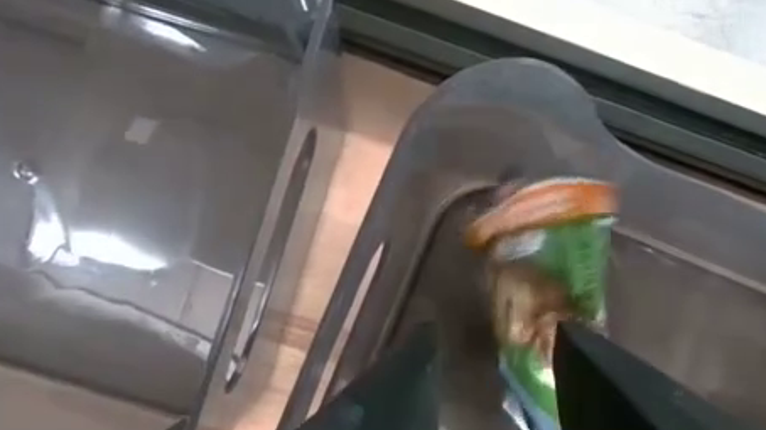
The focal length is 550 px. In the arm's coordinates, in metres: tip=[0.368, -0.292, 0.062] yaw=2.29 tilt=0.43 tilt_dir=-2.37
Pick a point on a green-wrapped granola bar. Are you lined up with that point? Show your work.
Green-wrapped granola bar: at (545, 307)
Going straight down, the gripper lands at: (480, 320)
Gap right in the picture ≈ 0.014 m
Gap up in the picture ≈ 0.005 m
Picture right, in the arm's axes = (cos(yaw), sin(yaw)) = (cos(2.29), sin(2.29)) = (-0.659, 0.752)
Picture up, in the arm's axes = (-sin(yaw), cos(yaw)) = (-0.752, -0.659)
Move = gap right · picture right + gap up · picture up = 0.014 · (-0.659, 0.752) + 0.005 · (-0.752, -0.659) = (-0.013, 0.007) m
Target = tip + move = (0.368, -0.292) + (-0.013, 0.007) = (0.355, -0.285) m
Length of the move = √((-0.013)² + 0.007²) = 0.015 m
Lined up (within 0.02 m)? 0.015 < 0.02, so yes
